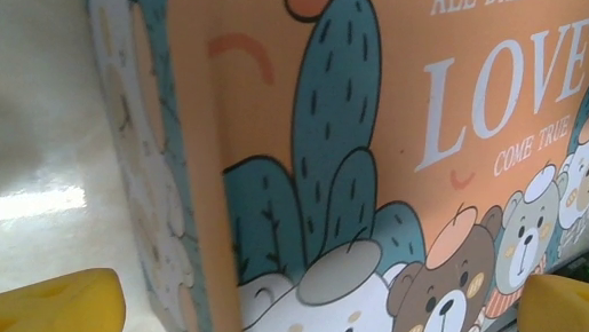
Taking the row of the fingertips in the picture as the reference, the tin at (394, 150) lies above it.
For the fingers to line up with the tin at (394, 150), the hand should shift 1.5 centimetres right.
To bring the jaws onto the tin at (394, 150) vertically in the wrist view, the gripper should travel 2.8 centimetres up.
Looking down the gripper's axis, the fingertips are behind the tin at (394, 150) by 1.1 centimetres.
